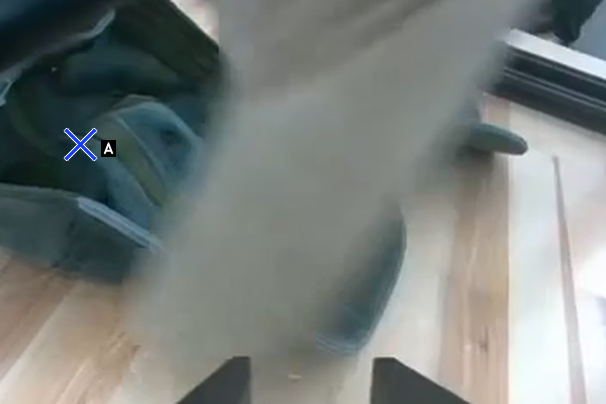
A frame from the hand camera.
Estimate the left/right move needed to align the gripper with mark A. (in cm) For mark A: 10.4cm left.
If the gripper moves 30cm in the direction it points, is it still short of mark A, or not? nope
